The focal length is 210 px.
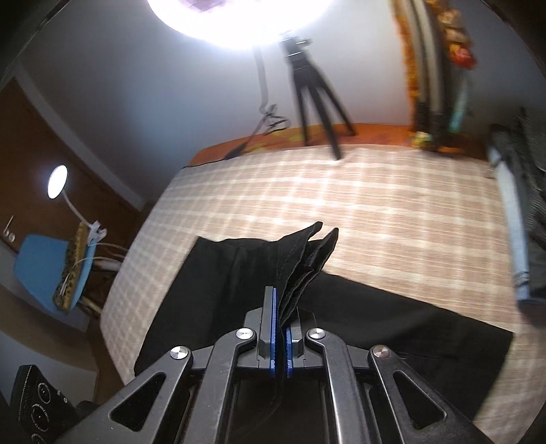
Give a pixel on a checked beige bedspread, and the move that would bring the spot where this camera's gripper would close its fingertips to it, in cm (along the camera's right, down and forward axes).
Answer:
(375,212), offset (12.4, -6.4, 11.0)

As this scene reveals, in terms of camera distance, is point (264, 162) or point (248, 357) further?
point (264, 162)

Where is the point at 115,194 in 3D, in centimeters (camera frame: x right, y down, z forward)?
(-127.3, -32.0, 132.6)

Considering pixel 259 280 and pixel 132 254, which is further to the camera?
pixel 132 254

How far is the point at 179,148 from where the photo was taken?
2.212ft

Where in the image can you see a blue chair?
[44,266]

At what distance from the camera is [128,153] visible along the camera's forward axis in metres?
0.876

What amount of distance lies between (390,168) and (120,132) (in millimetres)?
1050

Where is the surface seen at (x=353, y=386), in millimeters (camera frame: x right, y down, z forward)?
(24, 46, 48)

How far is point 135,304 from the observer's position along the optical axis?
1.182 feet

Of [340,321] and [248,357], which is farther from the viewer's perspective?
[340,321]

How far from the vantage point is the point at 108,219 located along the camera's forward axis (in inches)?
50.42

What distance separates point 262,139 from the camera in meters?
0.459

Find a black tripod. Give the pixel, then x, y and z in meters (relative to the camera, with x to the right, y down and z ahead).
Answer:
(314, 92), at (0.059, -0.209, 0.256)

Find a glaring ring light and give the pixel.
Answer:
[238,20]

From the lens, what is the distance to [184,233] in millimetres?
393

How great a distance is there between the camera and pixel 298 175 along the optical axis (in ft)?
1.095

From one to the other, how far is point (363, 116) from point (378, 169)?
0.143 meters

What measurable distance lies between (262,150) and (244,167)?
0.056 metres

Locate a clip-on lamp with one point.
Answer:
(57, 177)

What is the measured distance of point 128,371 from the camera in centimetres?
27.0

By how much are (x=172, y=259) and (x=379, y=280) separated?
0.348 meters
